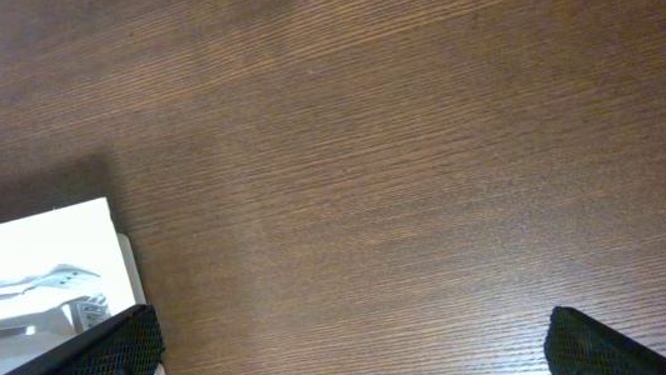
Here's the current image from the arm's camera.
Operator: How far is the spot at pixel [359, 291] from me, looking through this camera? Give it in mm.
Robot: That's 293 mm.
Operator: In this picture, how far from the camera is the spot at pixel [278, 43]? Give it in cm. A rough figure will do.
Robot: It's 29 cm away.
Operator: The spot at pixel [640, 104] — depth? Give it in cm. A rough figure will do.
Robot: That's 25 cm.
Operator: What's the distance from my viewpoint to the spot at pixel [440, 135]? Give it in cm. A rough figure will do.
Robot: I'd say 28 cm.
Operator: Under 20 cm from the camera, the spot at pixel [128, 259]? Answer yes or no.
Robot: No.
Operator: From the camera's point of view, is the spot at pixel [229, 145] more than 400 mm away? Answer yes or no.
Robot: No.
